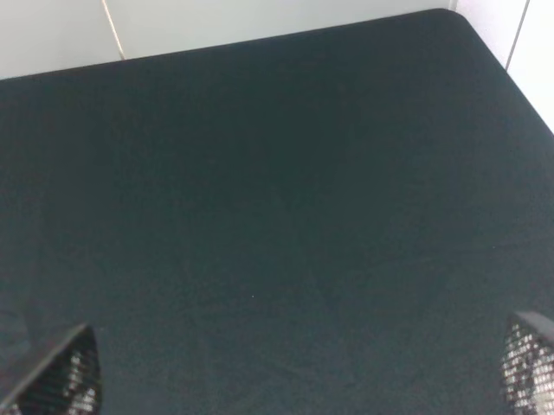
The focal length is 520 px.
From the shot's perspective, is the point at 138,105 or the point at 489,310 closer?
the point at 489,310

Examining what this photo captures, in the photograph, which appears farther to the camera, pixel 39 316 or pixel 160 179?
pixel 160 179

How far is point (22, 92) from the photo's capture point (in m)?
0.600

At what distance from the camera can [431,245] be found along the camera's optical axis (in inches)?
17.55

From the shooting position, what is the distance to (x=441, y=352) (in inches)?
15.11

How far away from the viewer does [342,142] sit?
0.533m

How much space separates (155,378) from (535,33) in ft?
1.606

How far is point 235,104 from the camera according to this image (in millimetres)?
579

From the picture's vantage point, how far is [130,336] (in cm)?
40.9

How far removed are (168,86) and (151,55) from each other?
55 millimetres

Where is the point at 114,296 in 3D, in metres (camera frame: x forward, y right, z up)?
(0.435, -0.133, -0.071)

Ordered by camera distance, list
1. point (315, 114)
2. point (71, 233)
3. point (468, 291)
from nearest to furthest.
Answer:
point (468, 291) → point (71, 233) → point (315, 114)

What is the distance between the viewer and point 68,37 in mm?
601

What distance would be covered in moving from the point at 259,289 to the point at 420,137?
237mm

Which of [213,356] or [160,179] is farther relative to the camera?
[160,179]

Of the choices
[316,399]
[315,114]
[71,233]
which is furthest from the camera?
[315,114]

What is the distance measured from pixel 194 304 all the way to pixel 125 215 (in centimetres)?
12.3

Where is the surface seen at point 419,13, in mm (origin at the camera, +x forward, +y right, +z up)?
(679, 186, 255)

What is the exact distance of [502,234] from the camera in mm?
448

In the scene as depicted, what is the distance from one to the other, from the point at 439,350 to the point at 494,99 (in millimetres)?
305

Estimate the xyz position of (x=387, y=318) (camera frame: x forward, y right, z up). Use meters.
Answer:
(0.404, 0.087, -0.083)

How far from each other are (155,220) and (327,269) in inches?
6.57

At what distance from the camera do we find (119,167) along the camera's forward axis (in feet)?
1.735
